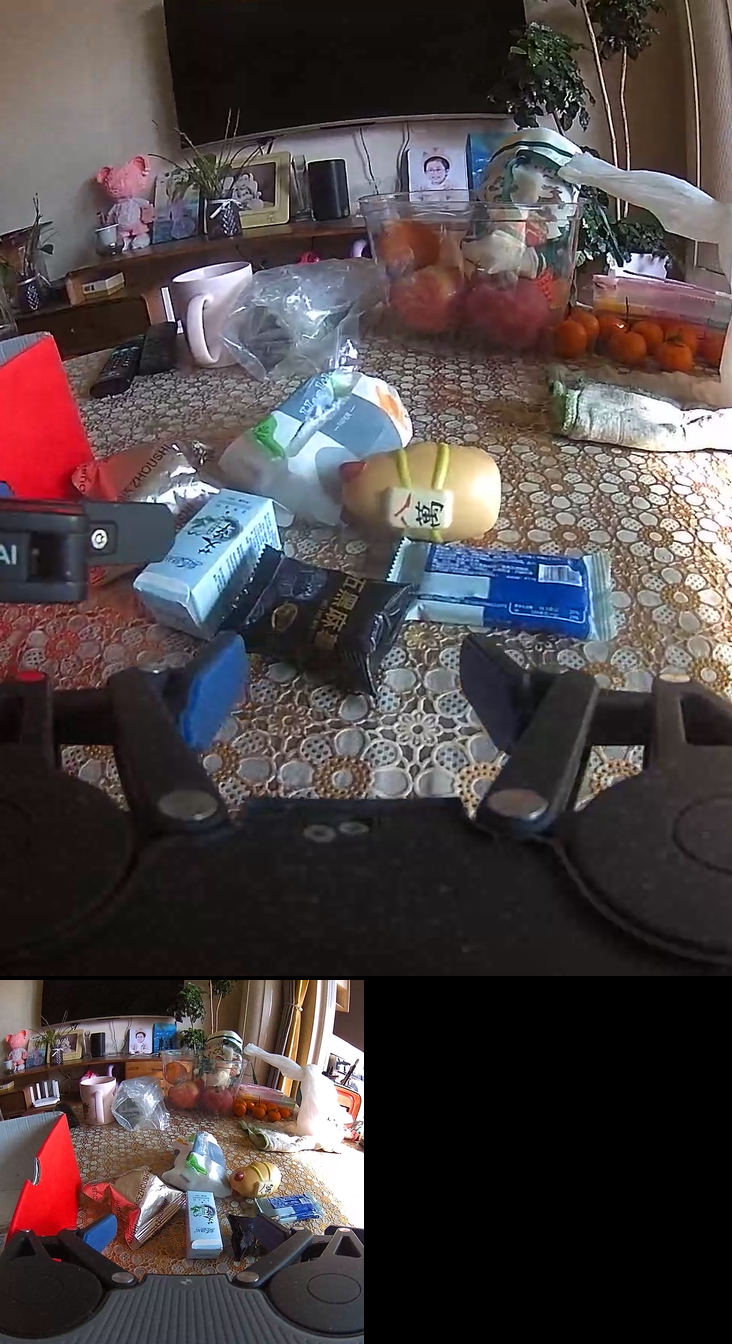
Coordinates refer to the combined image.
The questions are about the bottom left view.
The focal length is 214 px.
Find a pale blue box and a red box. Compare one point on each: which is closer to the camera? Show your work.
Pale blue box: pixel (203, 1225), depth: about 20.0 cm
Red box: pixel (45, 1179), depth: about 15.1 cm
Depths: 15.1 < 20.0
Answer: red box
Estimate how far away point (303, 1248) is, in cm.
7.7
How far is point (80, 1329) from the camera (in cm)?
3.5
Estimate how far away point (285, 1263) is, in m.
0.065
